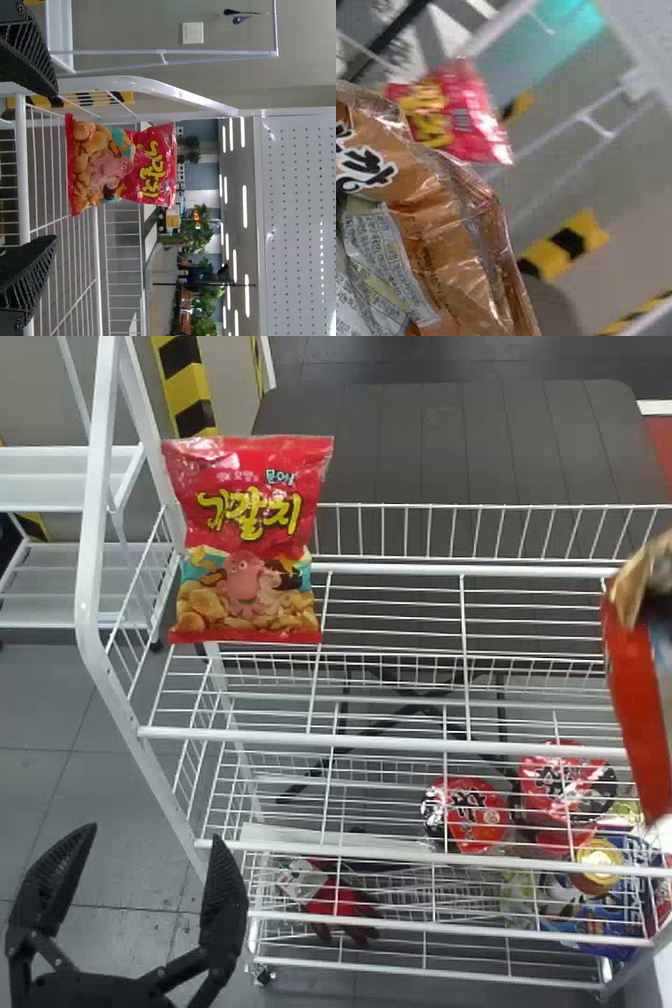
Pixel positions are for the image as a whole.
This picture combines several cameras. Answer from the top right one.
**Question:** For this image, determine the depth of the point at (x=561, y=25). (in meters) Format: JSON
**Answer:** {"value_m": 2.12}

**Question:** What's the 3D distance the point at (x=637, y=38) to the point at (x=551, y=65)? (in meters) Format: JSON
**Answer:** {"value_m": 1.61}

**Question:** Along the viewing direction, how far away is the point at (x=642, y=318)? (in meters) Format: JSON
**Answer:** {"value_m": 2.36}

**Question:** nearer the camera? the point at (x=637, y=38) or the point at (x=551, y=88)
Format: JSON
**Answer:** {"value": "point at (x=637, y=38)"}

**Question:** Checking: how far is the point at (x=588, y=220) from my camera right now? (in meters) Format: JSON
**Answer:** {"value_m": 1.73}

**Question:** If you stretched a string from the point at (x=551, y=88) straight to the point at (x=604, y=199), how long would it be? (in meters) Format: JSON
**Answer:** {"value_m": 0.54}

**Question:** Quick one: the point at (x=551, y=65) nearer the lens than the point at (x=604, y=199)? Format: JSON
**Answer:** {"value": false}

